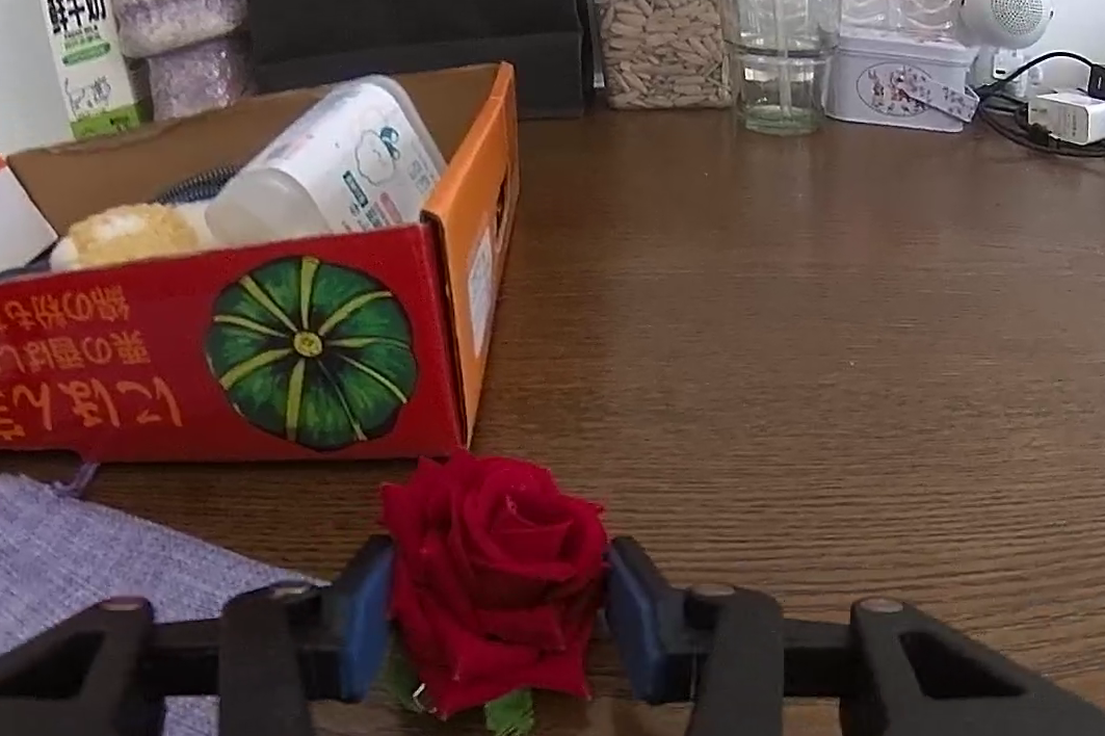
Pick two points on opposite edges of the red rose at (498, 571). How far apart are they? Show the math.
Physical size ≈ 4.1 cm
Edges: (488, 458), (509, 691)
Size in the image = √((509 − 488)² + (691 − 458)²) = 234 px
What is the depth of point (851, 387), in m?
0.235
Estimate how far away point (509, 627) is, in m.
0.124
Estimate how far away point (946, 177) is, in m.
0.387
